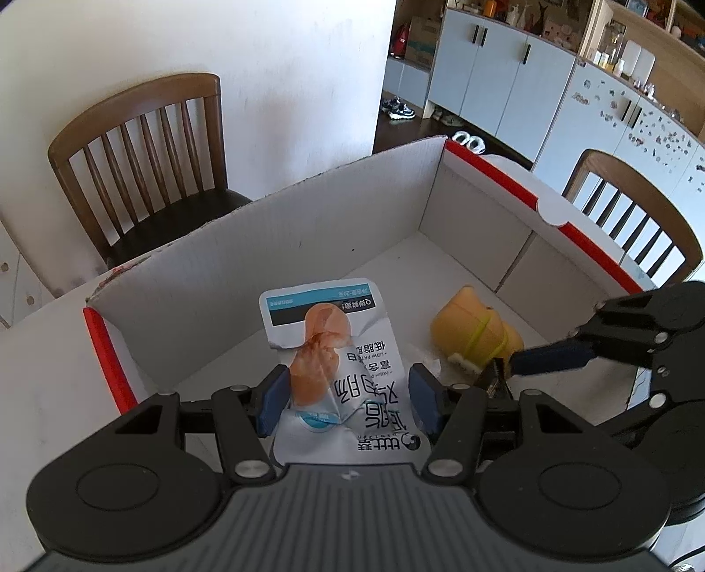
Find the distance between the spot at pixel 615,342 and the camera. (in cm) Answer in JSON.

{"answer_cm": 12.7}

So which is further, the spot at pixel 317,14 or the spot at pixel 386,23? Answer in JSON.

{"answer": "spot at pixel 386,23"}

What distance separates the spot at pixel 195,167 from the camera, in cm? Answer in JSON.

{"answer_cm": 79.4}

What's the range from the camera to the spot at pixel 604,324, in cm? Answer in JSON.

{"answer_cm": 14.4}

Compared with the spot at pixel 513,60, is the spot at pixel 280,246 farther from the camera? Answer in JSON.

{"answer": false}

How far is the spot at pixel 386,23 away from the spot at pixel 604,324, in cm? Answer in JSON.

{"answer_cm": 112.3}

